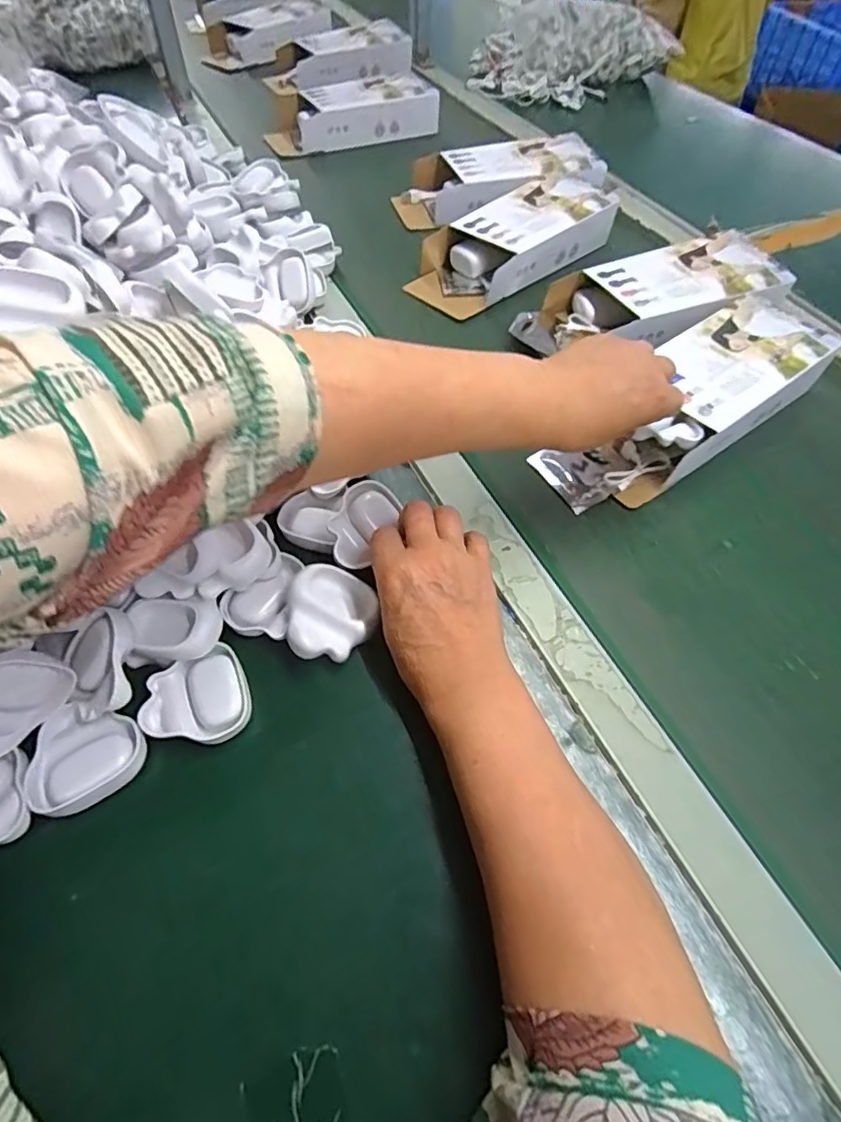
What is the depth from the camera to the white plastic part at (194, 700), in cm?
35.4
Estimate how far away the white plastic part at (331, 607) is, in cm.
37.6
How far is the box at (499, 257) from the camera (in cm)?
64.1
